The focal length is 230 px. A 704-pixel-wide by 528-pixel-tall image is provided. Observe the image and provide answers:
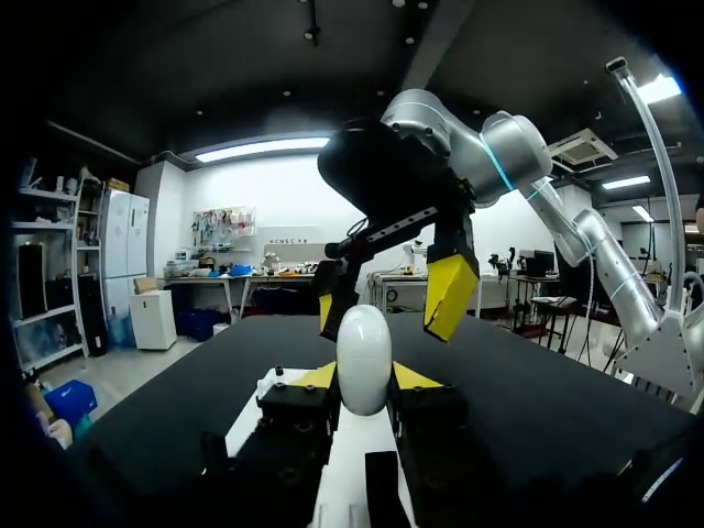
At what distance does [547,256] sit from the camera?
3149 mm

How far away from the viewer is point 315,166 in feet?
9.93

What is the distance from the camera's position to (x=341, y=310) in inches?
7.22

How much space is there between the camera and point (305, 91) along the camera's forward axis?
2.24m

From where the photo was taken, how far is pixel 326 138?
2536 mm

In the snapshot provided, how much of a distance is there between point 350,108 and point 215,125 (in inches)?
80.50

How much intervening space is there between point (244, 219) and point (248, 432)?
3.32 metres

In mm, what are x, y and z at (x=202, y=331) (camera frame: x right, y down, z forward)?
(-1933, 639, 2162)

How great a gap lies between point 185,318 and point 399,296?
2862mm

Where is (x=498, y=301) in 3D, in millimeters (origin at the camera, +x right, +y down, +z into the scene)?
(2166, 413, 3412)

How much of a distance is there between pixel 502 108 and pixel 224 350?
13.149 feet

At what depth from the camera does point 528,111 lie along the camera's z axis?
219.8cm

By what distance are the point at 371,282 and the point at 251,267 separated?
1.55 metres

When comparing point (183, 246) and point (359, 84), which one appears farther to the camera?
point (183, 246)

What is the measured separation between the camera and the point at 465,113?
2.65m

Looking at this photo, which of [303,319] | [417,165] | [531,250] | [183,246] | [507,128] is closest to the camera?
[417,165]

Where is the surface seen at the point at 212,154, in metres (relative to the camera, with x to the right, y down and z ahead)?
(-2.186, -1.725, 2.387)

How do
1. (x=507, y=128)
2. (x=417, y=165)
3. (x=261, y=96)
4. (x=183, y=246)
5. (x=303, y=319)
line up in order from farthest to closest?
(x=183, y=246) → (x=261, y=96) → (x=303, y=319) → (x=507, y=128) → (x=417, y=165)

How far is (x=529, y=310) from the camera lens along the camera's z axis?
278.3 cm

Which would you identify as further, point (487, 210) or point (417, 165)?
point (487, 210)

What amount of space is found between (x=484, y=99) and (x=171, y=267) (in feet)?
16.08

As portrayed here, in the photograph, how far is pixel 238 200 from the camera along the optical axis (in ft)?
9.52

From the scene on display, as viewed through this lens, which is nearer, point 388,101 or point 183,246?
point 388,101
